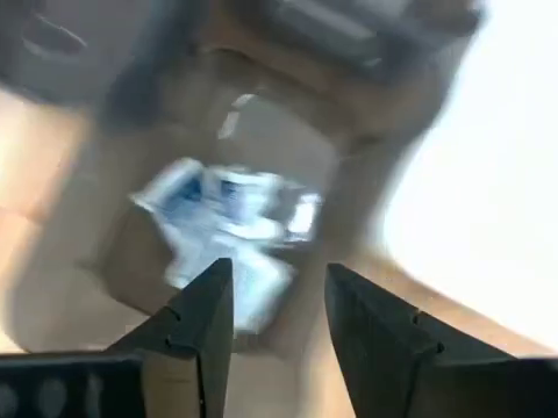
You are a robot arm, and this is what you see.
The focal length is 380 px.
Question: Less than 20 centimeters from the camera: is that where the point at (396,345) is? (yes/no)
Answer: Yes.

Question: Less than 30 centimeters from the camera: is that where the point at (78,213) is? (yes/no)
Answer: Yes.

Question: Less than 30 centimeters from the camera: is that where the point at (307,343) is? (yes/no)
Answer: Yes.

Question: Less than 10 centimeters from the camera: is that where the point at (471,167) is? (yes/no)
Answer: No.

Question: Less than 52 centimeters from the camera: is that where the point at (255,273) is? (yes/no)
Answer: Yes.

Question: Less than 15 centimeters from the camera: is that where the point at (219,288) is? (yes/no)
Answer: Yes.

